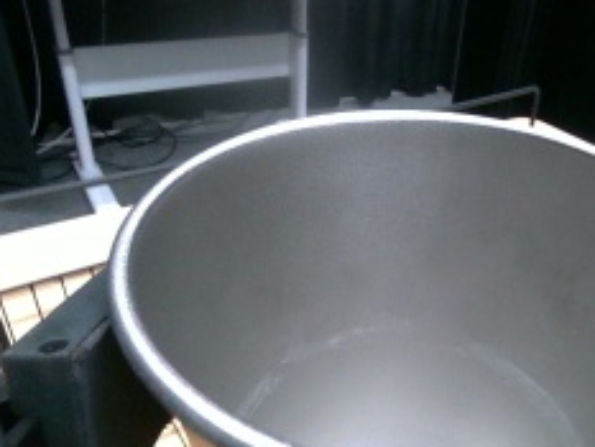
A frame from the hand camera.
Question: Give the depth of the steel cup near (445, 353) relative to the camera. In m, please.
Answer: 0.12 meters

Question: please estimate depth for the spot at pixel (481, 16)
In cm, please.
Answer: 145 centimeters

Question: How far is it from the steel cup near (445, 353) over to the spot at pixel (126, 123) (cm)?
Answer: 215 centimeters

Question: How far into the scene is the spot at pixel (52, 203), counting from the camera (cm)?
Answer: 167 centimeters

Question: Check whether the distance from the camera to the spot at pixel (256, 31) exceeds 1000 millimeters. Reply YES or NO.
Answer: YES

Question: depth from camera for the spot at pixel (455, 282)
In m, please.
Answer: 0.12 meters

